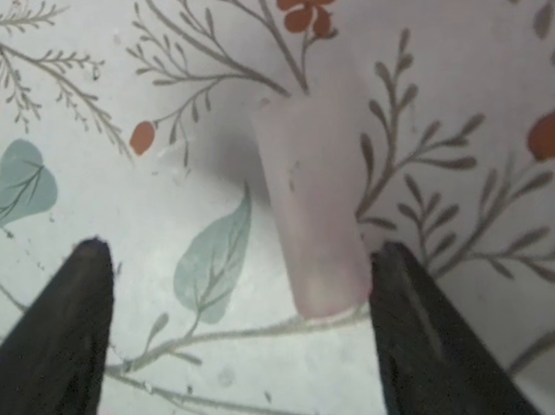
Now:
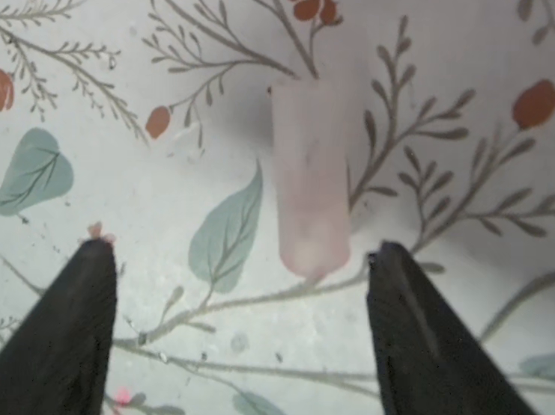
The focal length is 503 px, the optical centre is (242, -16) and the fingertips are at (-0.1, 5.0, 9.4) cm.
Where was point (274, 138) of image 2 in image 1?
[262, 160]
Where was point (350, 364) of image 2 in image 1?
[344, 409]
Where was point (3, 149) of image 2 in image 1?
out of view
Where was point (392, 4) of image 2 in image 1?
[391, 16]
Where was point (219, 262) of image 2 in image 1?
[205, 290]
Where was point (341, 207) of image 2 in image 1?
[333, 237]
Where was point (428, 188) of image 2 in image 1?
[430, 223]
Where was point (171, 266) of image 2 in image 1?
[156, 291]
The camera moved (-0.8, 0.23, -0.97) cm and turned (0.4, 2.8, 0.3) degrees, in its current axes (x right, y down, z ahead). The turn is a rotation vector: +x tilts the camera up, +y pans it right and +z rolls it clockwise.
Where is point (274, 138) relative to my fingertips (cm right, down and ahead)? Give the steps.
Match in image 1: (262, 160)
Lens distortion: small
With the camera's turn undone = (262, 160) rotated by (-0.4, -2.8, -0.3) degrees = (238, 164)
Parallax in x = 238 − 274 = -36 px
Pixels from centre = 238 − 242 = -4 px
Depth = (focal length × move right − pixels from centre × move ahead) ÷ parallax = (503 × (-0.8) − (-4) × (-0.97)) ÷ (-36) = (-402.4 − 3.88) ÷ (-36) = -406.28 ÷ (-36) = 11.3 cm
Right of the camera ≈ 0.7 cm
Down from the camera ≈ 3.3 cm
Offset = (right, down, depth) − fingertips = (0.7, 3.3, 11.3) − (-0.1, 5.0, 9.4) = (0.8, -1.7, 1.9) cm
Would the fingertips close on that exact spot? no
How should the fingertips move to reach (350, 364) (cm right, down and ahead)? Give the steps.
Match in image 1: (344, 409)
Lens distortion: small
With the camera's turn undone = (344, 409) rotated by (-0.4, -2.8, -0.3) degrees = (321, 411)
Parallax in y = 411 − 364 = 47 px
Pixels from centre = 411 − (-16) = 427 px
Depth = (focal length × move down − pixels from centre × move ahead) ÷ parallax = (503 × 0.23 − 427 × (-0.97)) ÷ 47 = (115.69 − (-414.19)) ÷ 47 = 529.88 ÷ 47 = 11.3 cm
Right of the camera ≈ 2.4 cm
Down from the camera ≈ 8.0 cm
Offset = (right, down, depth) − fingertips = (2.4, 8.0, 11.3) − (-0.1, 5.0, 9.4) = (2.5, 3.0, 1.9) cm
Would the fingertips close on that exact spot? no
